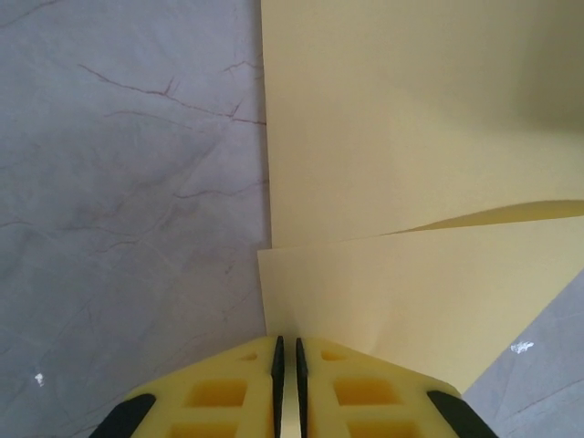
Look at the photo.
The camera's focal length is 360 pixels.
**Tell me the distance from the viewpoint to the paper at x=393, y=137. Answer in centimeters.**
9.3

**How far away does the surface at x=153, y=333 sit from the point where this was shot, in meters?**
0.083

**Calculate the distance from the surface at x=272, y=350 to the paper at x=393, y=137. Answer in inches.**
2.4

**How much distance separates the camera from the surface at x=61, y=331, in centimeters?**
7.7

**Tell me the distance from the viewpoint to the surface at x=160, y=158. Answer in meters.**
0.078

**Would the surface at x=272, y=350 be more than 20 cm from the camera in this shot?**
no

